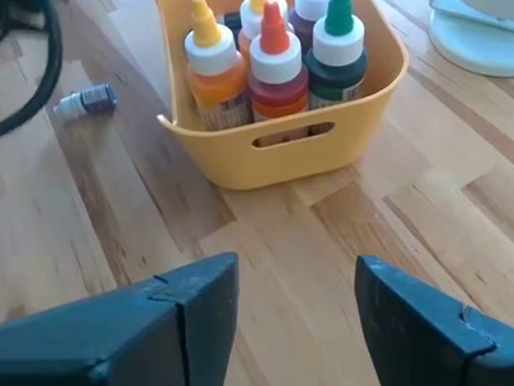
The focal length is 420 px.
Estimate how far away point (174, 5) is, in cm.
33.5
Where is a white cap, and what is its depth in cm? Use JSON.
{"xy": [336, 49], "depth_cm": 21.9}
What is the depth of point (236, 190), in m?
0.293
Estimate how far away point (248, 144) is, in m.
0.233
